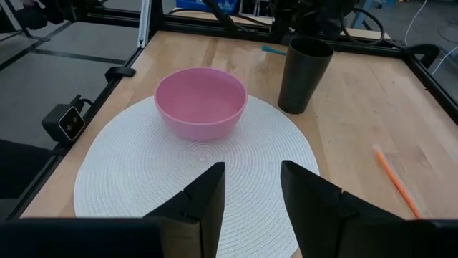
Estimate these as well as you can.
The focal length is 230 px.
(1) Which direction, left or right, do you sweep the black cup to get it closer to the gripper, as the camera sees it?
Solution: Left
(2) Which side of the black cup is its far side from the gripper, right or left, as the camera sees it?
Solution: Right
